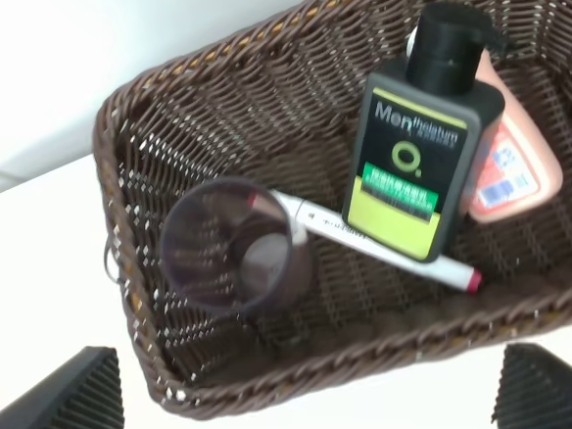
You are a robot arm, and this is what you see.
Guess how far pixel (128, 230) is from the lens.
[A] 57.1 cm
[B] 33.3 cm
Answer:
B
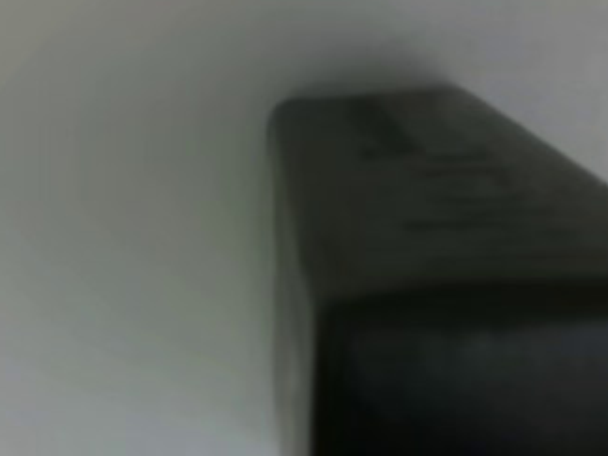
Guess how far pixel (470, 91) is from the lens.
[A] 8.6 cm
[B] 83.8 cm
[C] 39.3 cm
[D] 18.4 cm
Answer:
D
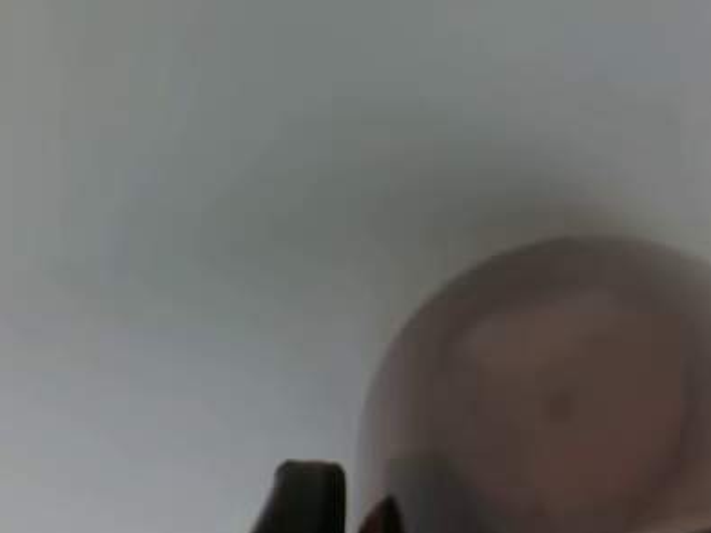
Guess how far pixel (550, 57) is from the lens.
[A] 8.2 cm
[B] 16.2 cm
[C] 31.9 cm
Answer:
B
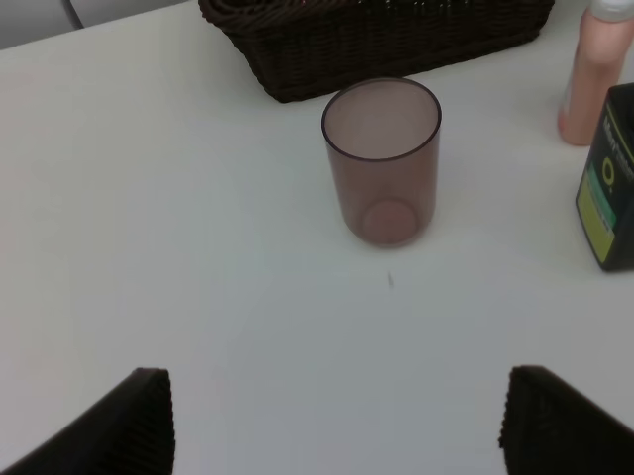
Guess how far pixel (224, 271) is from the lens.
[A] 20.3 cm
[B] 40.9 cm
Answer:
B
